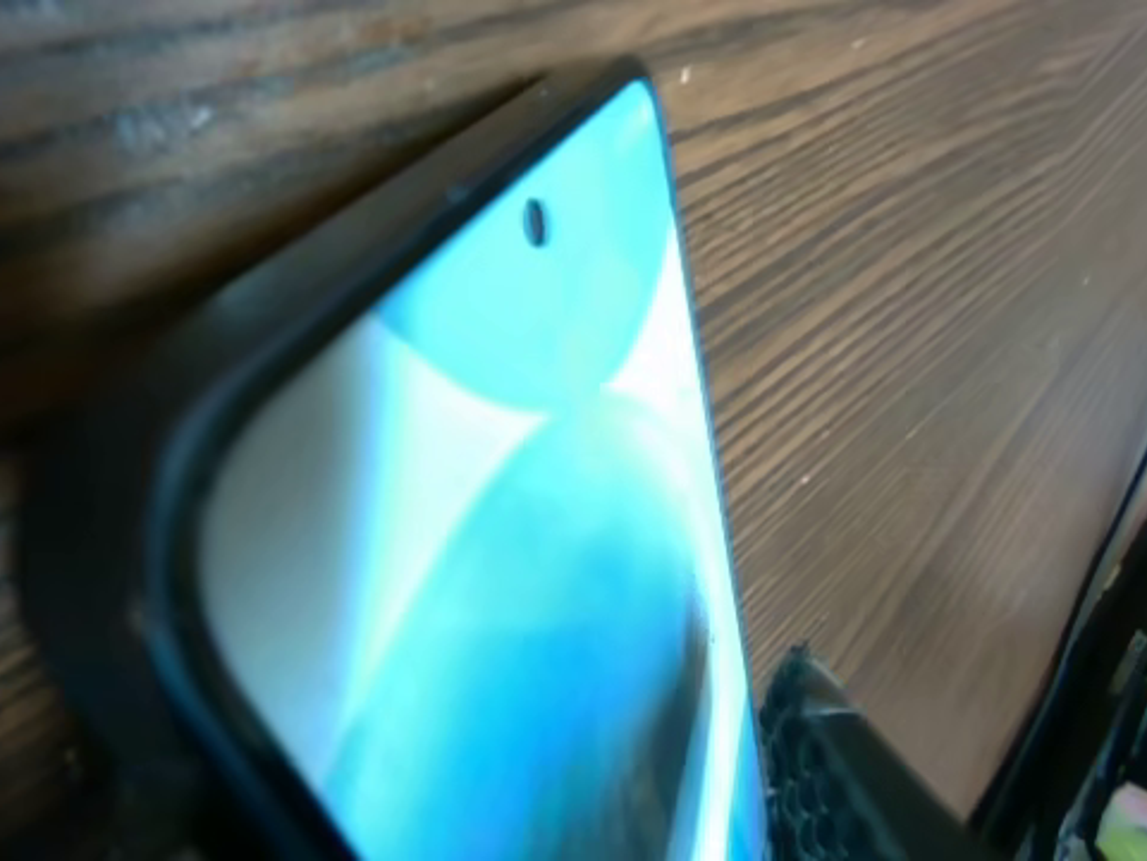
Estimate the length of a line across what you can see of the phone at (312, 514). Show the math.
True size ≈ 6.7 cm
Edges: (21, 556), (712, 457)
Size in the image = √((712 - 21)² + (556 - 457)²) = 698 px
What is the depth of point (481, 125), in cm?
7.4
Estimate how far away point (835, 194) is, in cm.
12.6
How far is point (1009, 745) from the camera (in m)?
0.341
